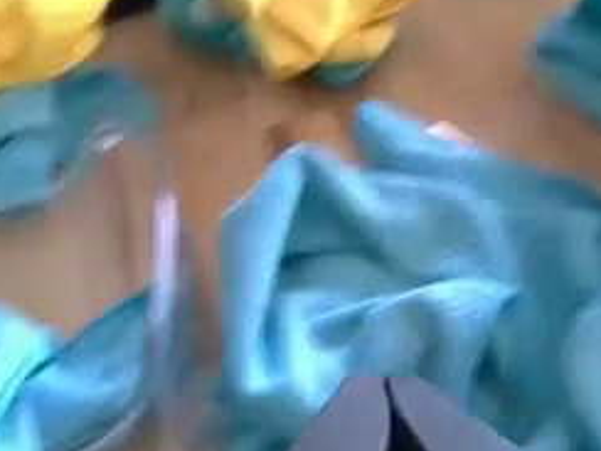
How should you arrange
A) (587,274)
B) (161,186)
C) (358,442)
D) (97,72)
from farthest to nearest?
1. (97,72)
2. (161,186)
3. (587,274)
4. (358,442)

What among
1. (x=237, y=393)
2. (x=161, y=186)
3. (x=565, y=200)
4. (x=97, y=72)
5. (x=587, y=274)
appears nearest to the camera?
(x=237, y=393)

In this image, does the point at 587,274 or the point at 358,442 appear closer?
the point at 358,442

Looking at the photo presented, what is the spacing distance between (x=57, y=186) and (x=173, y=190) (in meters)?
0.085

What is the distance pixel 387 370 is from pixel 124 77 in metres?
0.358

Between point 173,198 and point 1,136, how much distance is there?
11.1 cm

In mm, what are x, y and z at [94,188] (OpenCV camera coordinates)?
(-129, -23, 509)

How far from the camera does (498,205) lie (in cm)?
39.3

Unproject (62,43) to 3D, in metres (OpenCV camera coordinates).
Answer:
(-0.145, -0.111, 0.498)

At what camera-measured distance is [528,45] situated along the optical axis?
51.3 centimetres

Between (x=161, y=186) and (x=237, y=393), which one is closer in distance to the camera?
(x=237, y=393)

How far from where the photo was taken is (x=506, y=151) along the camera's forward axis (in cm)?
44.2

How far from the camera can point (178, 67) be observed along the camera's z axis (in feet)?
1.960

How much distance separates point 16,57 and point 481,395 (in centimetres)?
34.6

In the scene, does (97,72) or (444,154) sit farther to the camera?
(97,72)

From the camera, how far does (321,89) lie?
53.0 centimetres

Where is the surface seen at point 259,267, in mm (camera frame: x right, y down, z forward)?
(-17, 18, 348)

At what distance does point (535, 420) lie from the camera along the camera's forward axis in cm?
30.0

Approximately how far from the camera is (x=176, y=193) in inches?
19.09

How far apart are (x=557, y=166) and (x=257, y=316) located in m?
0.192

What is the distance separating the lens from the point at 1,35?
1.614 feet

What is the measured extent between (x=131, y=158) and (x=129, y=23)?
196 millimetres

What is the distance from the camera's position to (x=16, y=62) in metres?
0.494
